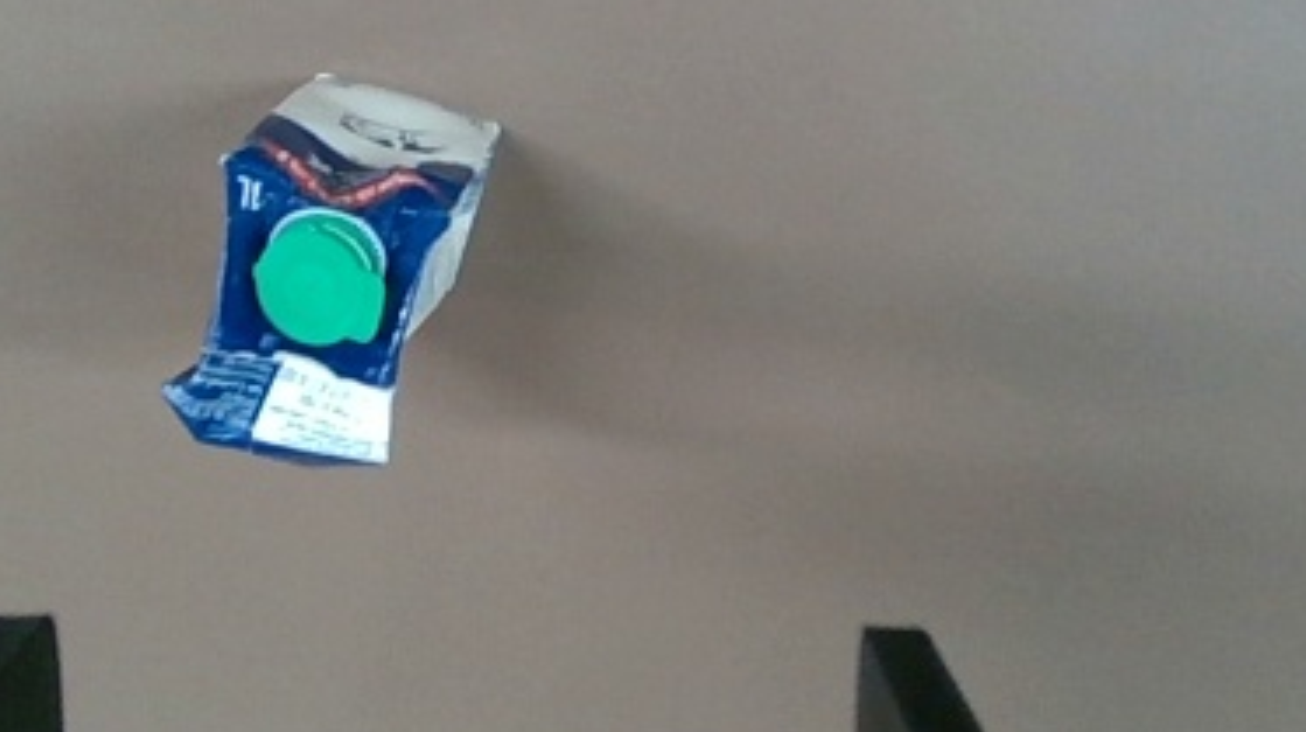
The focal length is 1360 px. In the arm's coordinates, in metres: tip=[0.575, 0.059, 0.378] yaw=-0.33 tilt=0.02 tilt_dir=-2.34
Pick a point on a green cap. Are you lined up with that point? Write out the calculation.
Green cap: pixel (313, 281)
Going straight down, the gripper lands at: (533, 187)
Gap right in the picture ≈ -0.053 m
Gap up in the picture ≈ 0.006 m (measured parallel to the ground, though from here the point appears below the landing spot)
Picture right, in the arm's axes = (cos(yaw), sin(yaw)) = (cos(-0.33), sin(-0.33)) = (0.946, -0.324)
Picture up, in the arm's axes = (-sin(yaw), cos(yaw)) = (0.324, 0.946)
Move = gap right × picture right + gap up × picture up = -0.053 × (0.946, -0.324) + 0.006 × (0.324, 0.946) = (-0.048, 0.023) m
Goal = tip + move = (0.575, 0.059) + (-0.048, 0.023) = (0.527, 0.082) m
Distance to move = √((-0.048)² + 0.023²) = 0.053 m
Lined up (within 0.02 m)? 0.053 ≥ 0.02, so no
